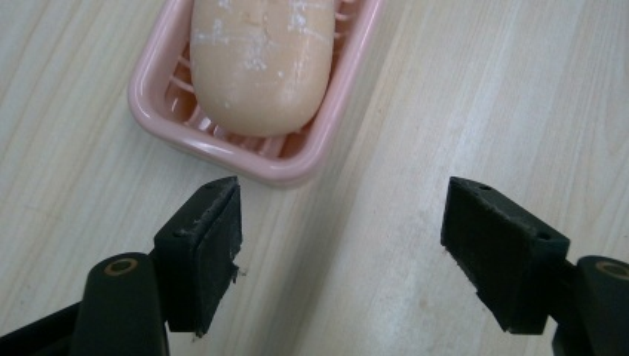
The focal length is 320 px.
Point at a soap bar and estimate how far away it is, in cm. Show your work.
Pixel: (260, 40)
Opposite edges: (192, 68), (330, 68)
Span in the image = 330 - 192 = 138 px
Real span ≈ 5.4 cm
Distance from the camera = focal length · real span / span in the image = 320 · 5.4 / 138 = 12.5 cm
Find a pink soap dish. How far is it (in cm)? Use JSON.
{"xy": [278, 159], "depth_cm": 13.0}
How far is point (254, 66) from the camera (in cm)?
12.0
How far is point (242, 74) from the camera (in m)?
0.120
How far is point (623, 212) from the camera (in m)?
0.166
